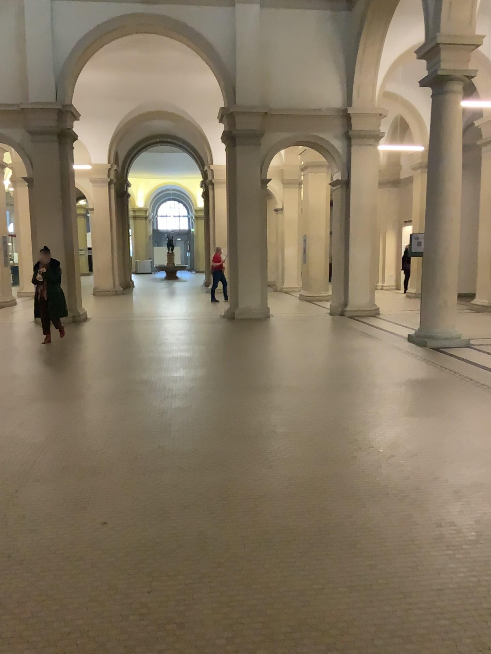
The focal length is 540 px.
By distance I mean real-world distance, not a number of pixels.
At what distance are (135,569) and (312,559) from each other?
88cm

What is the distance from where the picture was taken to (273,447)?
4.29 meters

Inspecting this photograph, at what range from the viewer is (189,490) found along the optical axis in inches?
139

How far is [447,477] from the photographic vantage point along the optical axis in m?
3.70

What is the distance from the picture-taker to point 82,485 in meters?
3.61

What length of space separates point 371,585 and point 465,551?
0.63m

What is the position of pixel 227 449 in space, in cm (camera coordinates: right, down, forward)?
(-13, 101, 424)

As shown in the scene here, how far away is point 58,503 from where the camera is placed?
11.0 ft

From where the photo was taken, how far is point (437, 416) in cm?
493

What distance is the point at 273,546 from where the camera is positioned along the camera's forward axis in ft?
9.39

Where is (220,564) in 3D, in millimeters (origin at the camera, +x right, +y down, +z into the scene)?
(-122, 1218, 2701)

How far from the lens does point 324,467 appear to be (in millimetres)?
3887

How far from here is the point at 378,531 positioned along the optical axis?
301 cm

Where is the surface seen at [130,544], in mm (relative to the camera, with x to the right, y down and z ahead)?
(-606, 1194, 2887)

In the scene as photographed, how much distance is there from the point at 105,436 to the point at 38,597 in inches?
81.9

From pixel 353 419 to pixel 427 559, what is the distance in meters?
2.18
